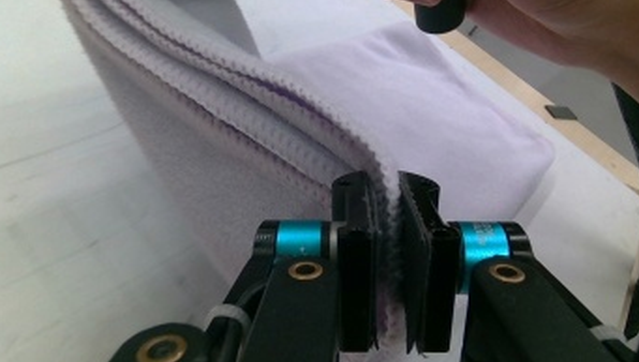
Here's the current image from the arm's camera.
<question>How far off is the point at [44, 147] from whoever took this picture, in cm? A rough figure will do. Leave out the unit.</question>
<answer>20</answer>
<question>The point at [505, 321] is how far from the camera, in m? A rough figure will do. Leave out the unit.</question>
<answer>0.06</answer>
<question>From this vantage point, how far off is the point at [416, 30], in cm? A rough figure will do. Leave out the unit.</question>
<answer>43</answer>
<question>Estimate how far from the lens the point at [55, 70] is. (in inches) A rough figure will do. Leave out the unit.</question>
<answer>9</answer>
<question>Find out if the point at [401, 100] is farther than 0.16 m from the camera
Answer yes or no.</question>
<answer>Yes.</answer>
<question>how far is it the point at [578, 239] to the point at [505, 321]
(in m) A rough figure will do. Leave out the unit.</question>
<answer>0.29</answer>
